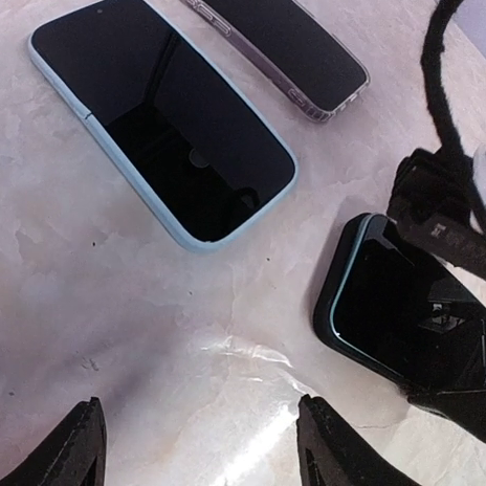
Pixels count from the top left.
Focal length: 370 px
In image space from the wrist cam, does the gripper go up or down toward the phone at (189,140)? Reply in plain English.
It's up.

How far to go forward till I'm level with the phone at (189,140) in mm? Reply in plain English.
The phone at (189,140): 107 mm.

In which direction and by how much should the end effector translate sideways to align with the phone at (189,140) in mm? Reply in plain English.
It comes to 4 mm to the left.

